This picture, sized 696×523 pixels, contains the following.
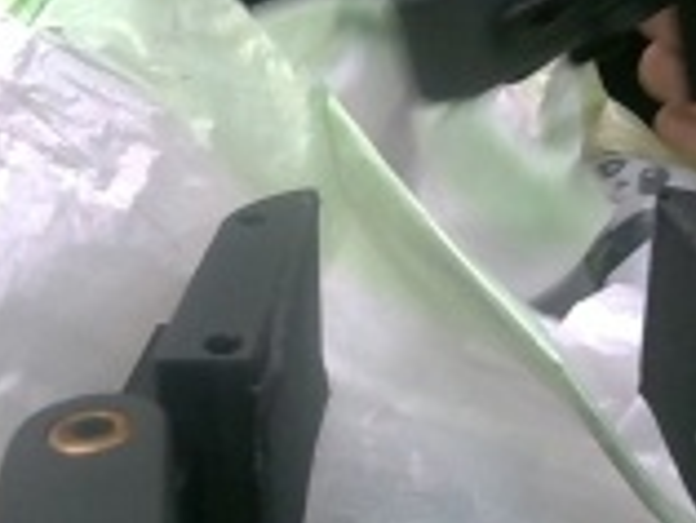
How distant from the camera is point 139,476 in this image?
0.217 ft

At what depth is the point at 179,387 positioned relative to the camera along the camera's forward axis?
0.247ft

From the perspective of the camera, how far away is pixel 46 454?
0.069 metres

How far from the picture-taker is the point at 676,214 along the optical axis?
0.100m

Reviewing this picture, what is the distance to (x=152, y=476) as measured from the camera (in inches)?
2.61

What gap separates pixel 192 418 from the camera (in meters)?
0.076

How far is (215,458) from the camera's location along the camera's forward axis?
7.6 centimetres
